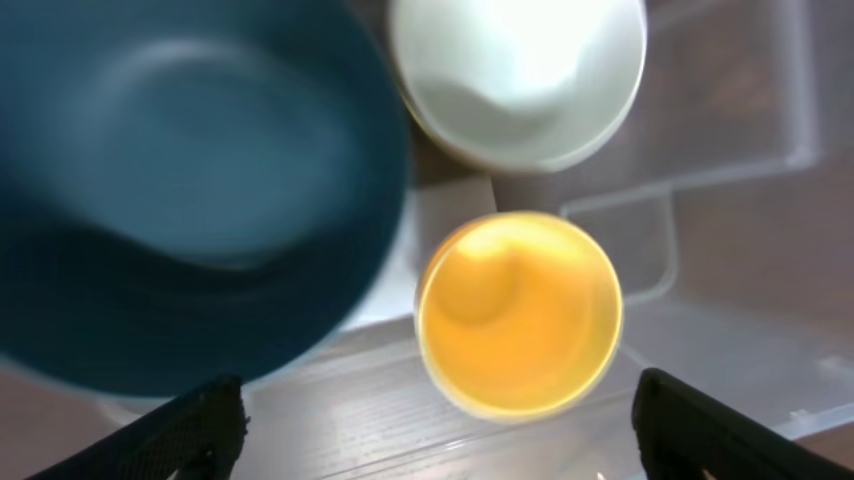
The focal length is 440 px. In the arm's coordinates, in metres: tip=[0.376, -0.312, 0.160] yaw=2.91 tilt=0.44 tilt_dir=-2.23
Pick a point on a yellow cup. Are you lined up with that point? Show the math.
Yellow cup: pixel (521, 299)
Where the gripper would land: (375, 282)
Offset right in the picture ~ 0.072 m
Offset up in the picture ~ -0.005 m
Picture right, in the arm's axes = (cos(yaw), sin(yaw)) = (cos(2.91), sin(2.91)) = (-0.973, 0.230)
Picture up, in the arm's axes = (-sin(yaw), cos(yaw)) = (-0.230, -0.973)
Move = offset right * picture right + offset up * picture up = 0.072 * (-0.973, 0.230) + (-0.005) * (-0.230, -0.973) = (-0.069, 0.021) m
Goal = tip + move = (0.376, -0.312) + (-0.069, 0.021) = (0.307, -0.291) m
Distance to move = sqrt((-0.069)**2 + 0.021**2) = 0.072 m
Lined up (within 0.02 m)? 0.072 >= 0.02, so no
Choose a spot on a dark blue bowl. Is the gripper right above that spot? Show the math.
Dark blue bowl: pixel (206, 138)
Where the gripper would land: (375, 282)
Offset right in the picture ~ -0.082 m
Offset up in the picture ~ 0.075 m
Picture right, in the arm's axes = (cos(yaw), sin(yaw)) = (cos(2.91), sin(2.91)) = (-0.973, 0.230)
Picture up, in the arm's axes = (-sin(yaw), cos(yaw)) = (-0.230, -0.973)
Move = offset right * picture right + offset up * picture up = -0.082 * (-0.973, 0.230) + 0.075 * (-0.230, -0.973) = (0.063, -0.092) m
Goal = tip + move = (0.376, -0.312) + (0.063, -0.092) = (0.439, -0.404) m
Distance to move = sqrt(0.063**2 + (-0.092)**2) = 0.112 m
Lined up (within 0.02 m)? 0.112 >= 0.02, so no
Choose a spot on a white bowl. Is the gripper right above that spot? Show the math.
White bowl: pixel (521, 68)
Where the gripper would land: (375, 282)
Offset right in the picture ~ 0.079 m
Offset up in the picture ~ 0.120 m
Picture right, in the arm's axes = (cos(yaw), sin(yaw)) = (cos(2.91), sin(2.91)) = (-0.973, 0.230)
Picture up, in the arm's axes = (-sin(yaw), cos(yaw)) = (-0.230, -0.973)
Move = offset right * picture right + offset up * picture up = 0.079 * (-0.973, 0.230) + 0.120 * (-0.230, -0.973) = (-0.104, -0.099) m
Goal = tip + move = (0.376, -0.312) + (-0.104, -0.099) = (0.272, -0.411) m
Distance to move = sqrt((-0.104)**2 + (-0.099)**2) = 0.144 m
Lined up (within 0.02 m)? 0.144 >= 0.02, so no
